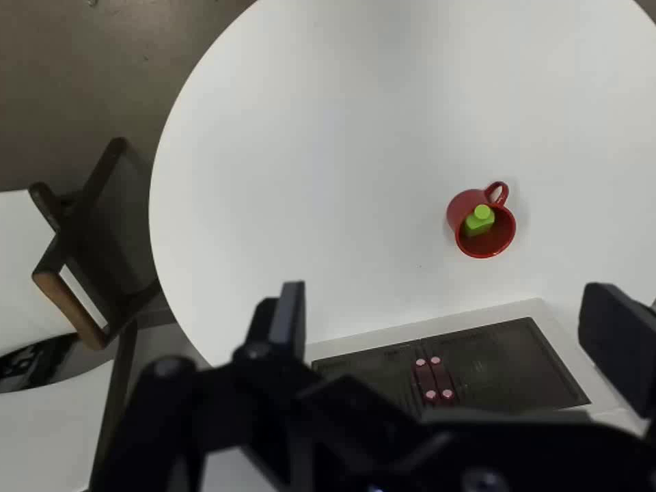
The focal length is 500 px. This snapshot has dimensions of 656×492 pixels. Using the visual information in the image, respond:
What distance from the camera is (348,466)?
84 mm

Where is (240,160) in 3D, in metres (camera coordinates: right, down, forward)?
(-0.133, -0.131, 0.776)

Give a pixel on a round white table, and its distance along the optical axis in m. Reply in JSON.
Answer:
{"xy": [318, 171], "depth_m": 0.783}

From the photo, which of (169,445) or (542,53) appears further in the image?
(542,53)

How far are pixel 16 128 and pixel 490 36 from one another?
155.8cm

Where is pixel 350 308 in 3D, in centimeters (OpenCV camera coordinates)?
(4.1, 11.2, 89.6)

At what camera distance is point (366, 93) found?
2.403ft

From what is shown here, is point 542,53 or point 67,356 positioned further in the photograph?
point 67,356

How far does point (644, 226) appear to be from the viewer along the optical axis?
2.738 feet

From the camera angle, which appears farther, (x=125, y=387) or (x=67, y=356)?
(x=67, y=356)

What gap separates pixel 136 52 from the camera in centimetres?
153.9

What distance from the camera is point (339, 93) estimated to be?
2.403 feet

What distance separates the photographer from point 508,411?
706 mm

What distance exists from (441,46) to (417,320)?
0.467m

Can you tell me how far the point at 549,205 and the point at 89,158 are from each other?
4.851ft

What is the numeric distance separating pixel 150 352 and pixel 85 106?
806 mm

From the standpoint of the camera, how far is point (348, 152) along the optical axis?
770mm

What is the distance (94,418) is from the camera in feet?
4.097
